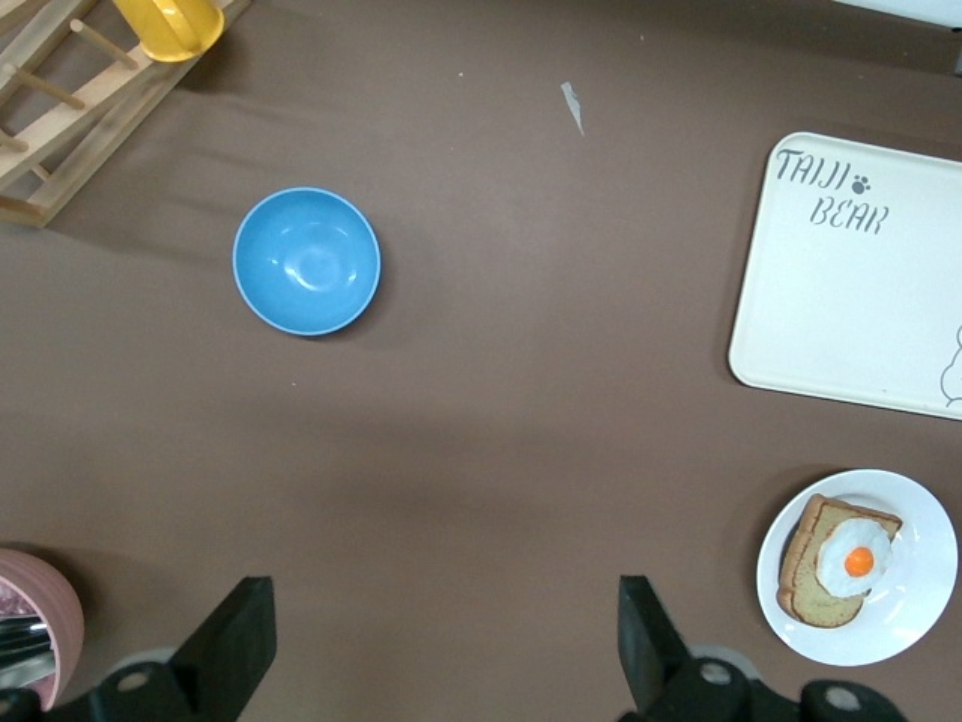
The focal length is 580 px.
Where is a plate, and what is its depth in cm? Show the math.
Position in the image: (904, 605)
Edges: (783, 641), (931, 493)
Apparent span = sqrt((931 - 783)^2 + (641 - 493)^2) = 209 px
Real span ≈ 22.1 cm
Distance from the camera = focal length * real span / apparent span = 580 * 22.1 / 209 = 61.3 cm
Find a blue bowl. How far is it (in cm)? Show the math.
Position in the image: (305, 247)
Edges: (233, 261), (379, 261)
Apparent span = 379 - 233 = 146 px
Real span ≈ 13.4 cm
Distance from the camera = focal length * real span / apparent span = 580 * 13.4 / 146 = 53.2 cm
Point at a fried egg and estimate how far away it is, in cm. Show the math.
Position in the image: (853, 563)
Edges: (824, 587), (882, 528)
Apparent span = sqrt((882 - 824)^2 + (587 - 528)^2) = 83 px
Real span ≈ 8.6 cm
Distance from the camera = focal length * real span / apparent span = 580 * 8.6 / 83 = 60.1 cm
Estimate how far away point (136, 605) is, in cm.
61.1
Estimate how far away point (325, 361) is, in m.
0.59
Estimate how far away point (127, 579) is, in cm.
60.8
